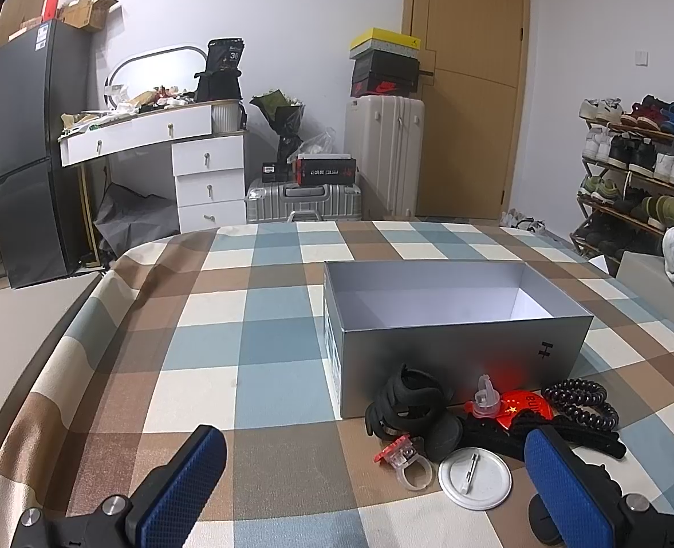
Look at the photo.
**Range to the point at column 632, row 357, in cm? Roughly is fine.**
26

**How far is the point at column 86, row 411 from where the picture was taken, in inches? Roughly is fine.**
8

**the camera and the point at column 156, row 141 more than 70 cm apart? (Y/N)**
Y.

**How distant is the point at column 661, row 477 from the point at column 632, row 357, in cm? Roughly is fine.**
16

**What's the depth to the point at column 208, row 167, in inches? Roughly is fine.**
60

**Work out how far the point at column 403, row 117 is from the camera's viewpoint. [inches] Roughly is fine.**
60

